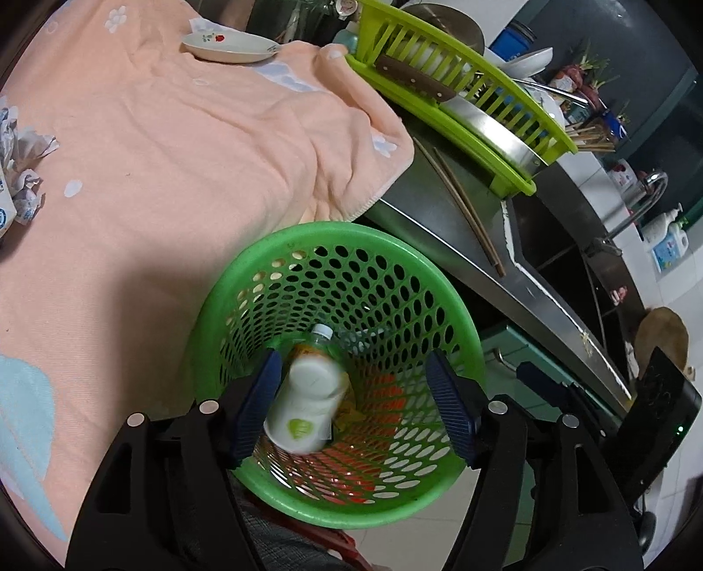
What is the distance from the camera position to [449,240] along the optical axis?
27.7cm

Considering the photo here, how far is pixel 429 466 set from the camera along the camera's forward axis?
8.03 inches

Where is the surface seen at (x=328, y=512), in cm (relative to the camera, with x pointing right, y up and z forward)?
(-1.7, -15.5, 13.5)

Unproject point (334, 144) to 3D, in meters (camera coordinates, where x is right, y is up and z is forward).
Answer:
(-0.020, 0.145, 0.255)

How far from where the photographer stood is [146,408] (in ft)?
0.370

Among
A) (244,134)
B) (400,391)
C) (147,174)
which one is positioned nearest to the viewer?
(147,174)

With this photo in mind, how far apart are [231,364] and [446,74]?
1.518 ft

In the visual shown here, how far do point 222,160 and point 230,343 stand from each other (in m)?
0.153

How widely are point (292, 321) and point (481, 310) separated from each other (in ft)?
0.879

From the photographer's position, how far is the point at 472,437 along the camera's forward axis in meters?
0.069

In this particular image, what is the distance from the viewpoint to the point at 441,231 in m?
0.280

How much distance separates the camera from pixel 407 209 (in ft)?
0.886

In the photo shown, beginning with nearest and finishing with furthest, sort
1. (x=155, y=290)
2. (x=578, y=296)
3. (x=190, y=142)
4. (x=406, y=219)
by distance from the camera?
(x=155, y=290) < (x=190, y=142) < (x=406, y=219) < (x=578, y=296)

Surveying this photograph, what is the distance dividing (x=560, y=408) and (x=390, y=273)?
0.746ft

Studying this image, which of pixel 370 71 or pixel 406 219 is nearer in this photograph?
pixel 406 219

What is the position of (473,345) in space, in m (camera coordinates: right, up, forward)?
(0.127, -0.066, 0.263)

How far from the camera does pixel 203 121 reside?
19.2 cm

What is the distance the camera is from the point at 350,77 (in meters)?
0.305

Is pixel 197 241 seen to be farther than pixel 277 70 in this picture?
No

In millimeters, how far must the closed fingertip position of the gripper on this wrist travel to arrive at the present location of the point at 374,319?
235

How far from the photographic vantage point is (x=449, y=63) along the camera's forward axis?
27.4 cm

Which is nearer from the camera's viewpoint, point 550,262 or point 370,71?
point 370,71

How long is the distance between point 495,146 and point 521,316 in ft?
0.849

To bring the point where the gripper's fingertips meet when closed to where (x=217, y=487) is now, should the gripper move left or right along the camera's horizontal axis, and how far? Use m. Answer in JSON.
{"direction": "left", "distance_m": 0.032}

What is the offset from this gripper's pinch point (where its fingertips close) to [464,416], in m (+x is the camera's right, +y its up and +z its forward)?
(0.036, -0.008, -0.055)

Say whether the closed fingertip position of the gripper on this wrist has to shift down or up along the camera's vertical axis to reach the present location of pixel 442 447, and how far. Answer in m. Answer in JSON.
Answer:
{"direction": "down", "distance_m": 0.126}

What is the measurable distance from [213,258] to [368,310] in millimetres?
238
